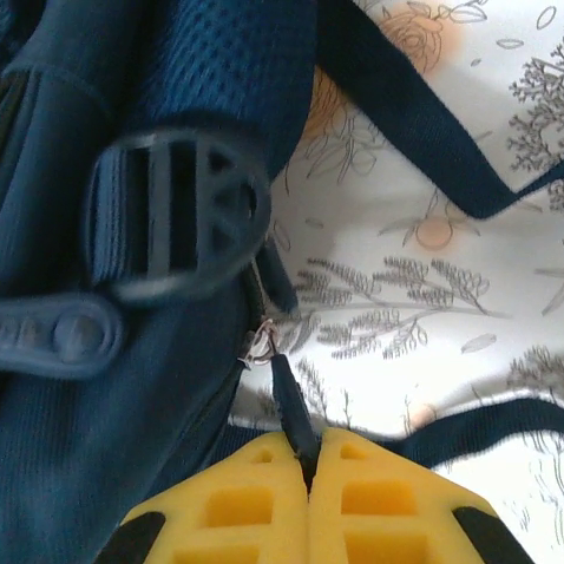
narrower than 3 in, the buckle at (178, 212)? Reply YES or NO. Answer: YES
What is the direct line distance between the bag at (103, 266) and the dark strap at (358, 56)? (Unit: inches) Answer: 5 in
